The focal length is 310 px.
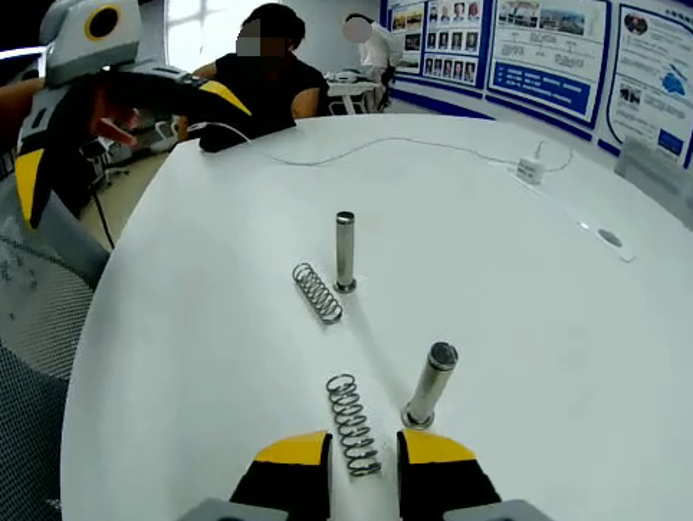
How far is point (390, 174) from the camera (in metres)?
0.400

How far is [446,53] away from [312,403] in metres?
3.654

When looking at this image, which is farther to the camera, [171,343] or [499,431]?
[171,343]

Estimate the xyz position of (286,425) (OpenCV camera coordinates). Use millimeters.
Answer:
(-32, 83, 136)

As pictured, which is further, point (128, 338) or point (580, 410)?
point (128, 338)

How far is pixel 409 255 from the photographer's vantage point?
251mm

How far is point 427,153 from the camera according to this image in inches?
19.33

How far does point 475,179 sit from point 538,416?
0.353 m

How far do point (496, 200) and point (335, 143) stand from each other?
31.1 centimetres

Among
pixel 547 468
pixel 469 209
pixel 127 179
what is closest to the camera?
pixel 547 468

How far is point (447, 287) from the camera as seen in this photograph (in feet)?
0.718

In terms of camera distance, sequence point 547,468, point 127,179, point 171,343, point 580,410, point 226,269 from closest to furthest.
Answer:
1. point 547,468
2. point 580,410
3. point 171,343
4. point 226,269
5. point 127,179

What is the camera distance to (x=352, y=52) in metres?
3.811

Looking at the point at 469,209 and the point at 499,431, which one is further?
the point at 469,209

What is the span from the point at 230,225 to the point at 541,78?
260.0 cm

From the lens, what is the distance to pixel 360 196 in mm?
341

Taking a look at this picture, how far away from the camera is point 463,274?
0.757 feet

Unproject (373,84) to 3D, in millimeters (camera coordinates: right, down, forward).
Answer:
(177, -1336, 2008)

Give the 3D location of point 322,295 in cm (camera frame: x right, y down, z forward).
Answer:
(-1.6, 2.4, 20.2)

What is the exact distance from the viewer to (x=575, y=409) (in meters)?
0.128

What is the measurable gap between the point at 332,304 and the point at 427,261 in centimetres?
9.3

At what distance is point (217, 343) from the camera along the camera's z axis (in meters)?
0.178

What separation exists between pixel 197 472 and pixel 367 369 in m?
0.111
